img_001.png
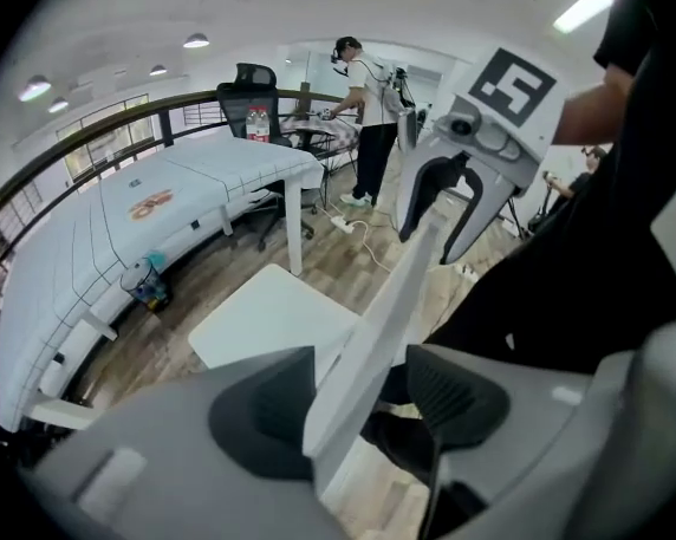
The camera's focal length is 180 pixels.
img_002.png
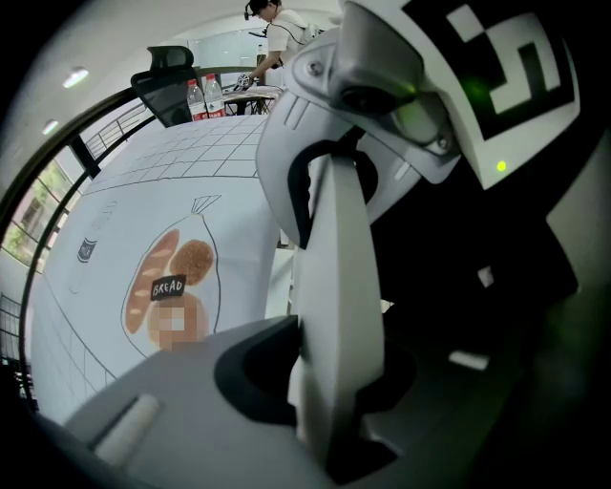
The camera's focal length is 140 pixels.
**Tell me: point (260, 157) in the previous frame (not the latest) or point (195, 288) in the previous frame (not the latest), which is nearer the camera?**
point (260, 157) in the previous frame (not the latest)

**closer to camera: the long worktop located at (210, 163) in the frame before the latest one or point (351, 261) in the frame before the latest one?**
long worktop located at (210, 163) in the frame before the latest one

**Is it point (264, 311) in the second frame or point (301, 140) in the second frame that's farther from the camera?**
point (264, 311) in the second frame

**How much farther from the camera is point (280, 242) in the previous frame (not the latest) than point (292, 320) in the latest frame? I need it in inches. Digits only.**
47.8

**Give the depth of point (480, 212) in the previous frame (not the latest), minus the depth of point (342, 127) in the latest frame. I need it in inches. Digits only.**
2.4

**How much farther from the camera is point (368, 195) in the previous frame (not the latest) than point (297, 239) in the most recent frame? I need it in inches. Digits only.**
63.6

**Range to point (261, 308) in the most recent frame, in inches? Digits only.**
4.5

